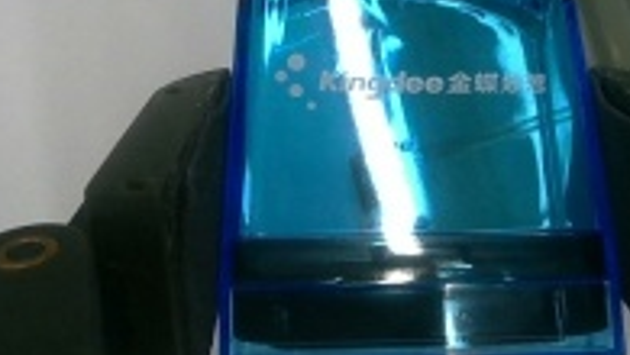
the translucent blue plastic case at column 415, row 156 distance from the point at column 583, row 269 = 24mm
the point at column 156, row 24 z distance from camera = 221mm
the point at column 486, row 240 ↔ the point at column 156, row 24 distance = 164mm
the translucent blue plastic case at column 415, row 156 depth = 85mm
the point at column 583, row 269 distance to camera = 82mm
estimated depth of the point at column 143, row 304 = 75mm
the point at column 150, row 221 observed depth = 71mm
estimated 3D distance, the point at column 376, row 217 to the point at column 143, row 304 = 28mm
